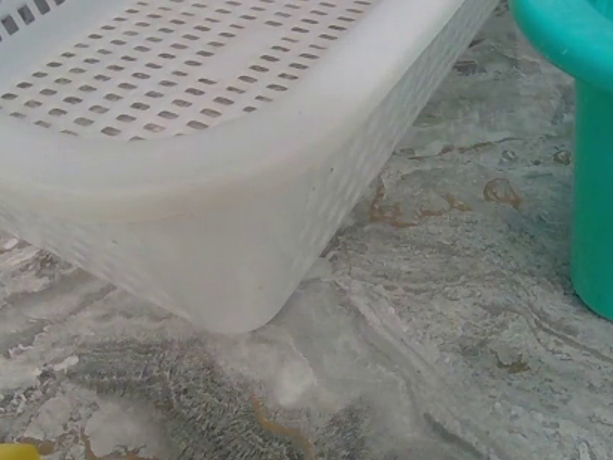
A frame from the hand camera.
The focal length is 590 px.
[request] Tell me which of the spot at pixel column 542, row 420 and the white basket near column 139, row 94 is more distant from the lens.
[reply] The white basket near column 139, row 94.
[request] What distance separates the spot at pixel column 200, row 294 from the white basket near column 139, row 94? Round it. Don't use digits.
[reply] Fifteen centimetres.
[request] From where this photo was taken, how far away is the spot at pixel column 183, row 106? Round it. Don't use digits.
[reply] Twenty-seven centimetres.
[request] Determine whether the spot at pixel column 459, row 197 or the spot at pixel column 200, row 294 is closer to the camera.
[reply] The spot at pixel column 200, row 294.
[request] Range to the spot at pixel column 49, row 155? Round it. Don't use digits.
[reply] Nine centimetres.
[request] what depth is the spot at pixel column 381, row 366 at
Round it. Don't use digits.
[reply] Seventeen centimetres.
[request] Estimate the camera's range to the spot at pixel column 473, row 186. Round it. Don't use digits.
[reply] Twenty-two centimetres.
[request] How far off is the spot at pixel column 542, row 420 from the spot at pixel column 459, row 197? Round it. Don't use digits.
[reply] Nine centimetres.
